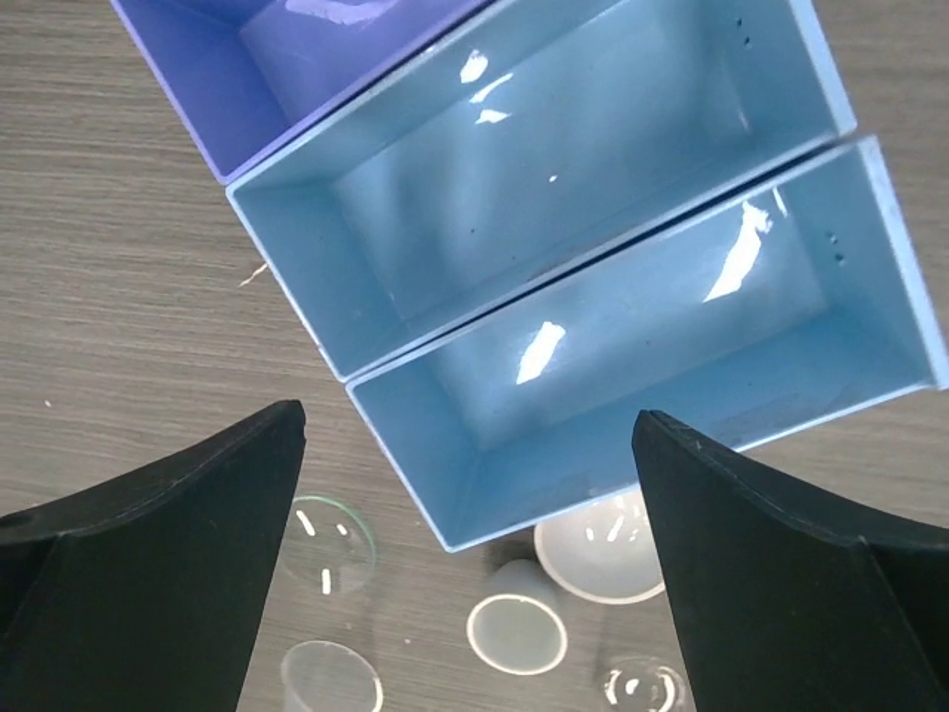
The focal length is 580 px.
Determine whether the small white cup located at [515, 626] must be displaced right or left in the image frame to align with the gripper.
left

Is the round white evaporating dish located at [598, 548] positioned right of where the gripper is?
yes

